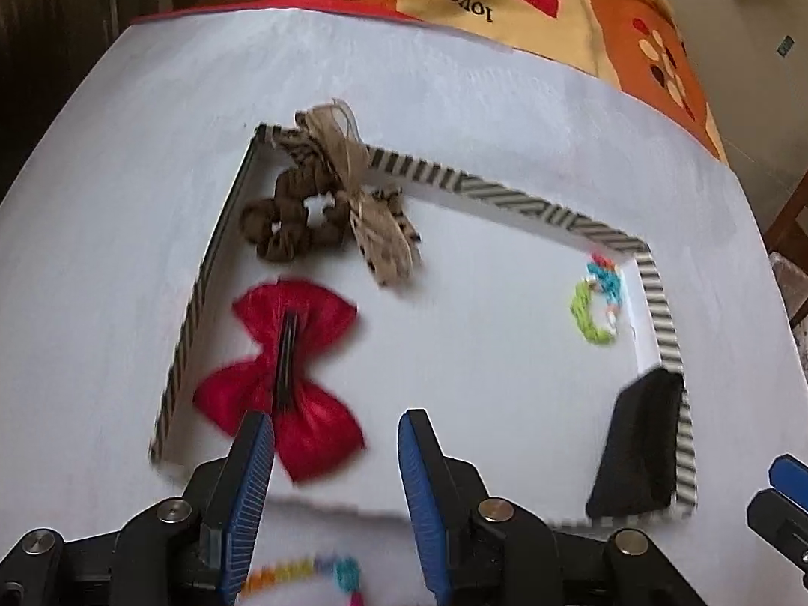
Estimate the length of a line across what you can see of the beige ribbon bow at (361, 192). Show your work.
Physical size ≈ 11.4 cm
Opposite edges: (320, 105), (402, 279)
Size in pixels = √((402 − 320)² + (279 − 105)²) = 192 px
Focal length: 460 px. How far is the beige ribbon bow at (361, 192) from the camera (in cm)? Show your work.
Depth = focal length × physical size / size in pixels = 460 × 11.4 / 192 = 27.3 cm
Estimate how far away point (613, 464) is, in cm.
23.0
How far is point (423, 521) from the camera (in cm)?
8.6
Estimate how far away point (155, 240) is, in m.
0.268
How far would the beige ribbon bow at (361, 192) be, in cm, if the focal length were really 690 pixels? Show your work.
Depth = focal length × physical size / size in pixels = 690 × 11.4 / 192 = 41.0 cm
